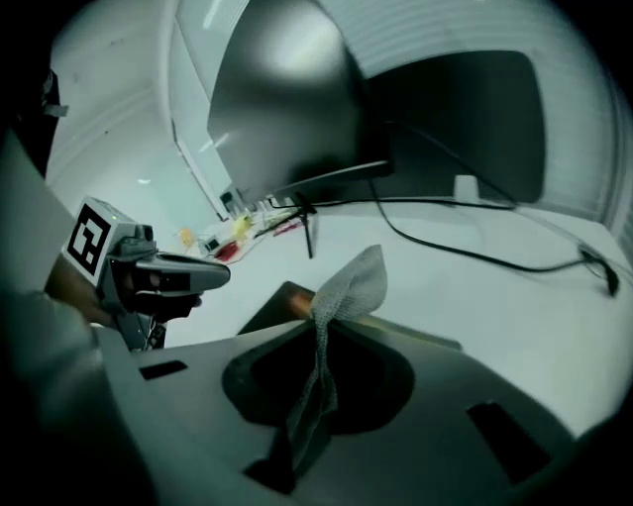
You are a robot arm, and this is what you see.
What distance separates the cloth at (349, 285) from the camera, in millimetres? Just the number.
117

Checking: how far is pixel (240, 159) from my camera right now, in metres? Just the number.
0.363

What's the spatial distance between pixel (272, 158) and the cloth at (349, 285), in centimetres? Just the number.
27.7

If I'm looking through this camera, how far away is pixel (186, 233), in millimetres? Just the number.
769

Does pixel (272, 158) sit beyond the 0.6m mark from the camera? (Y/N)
N

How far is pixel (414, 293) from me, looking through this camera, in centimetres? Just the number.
14.5

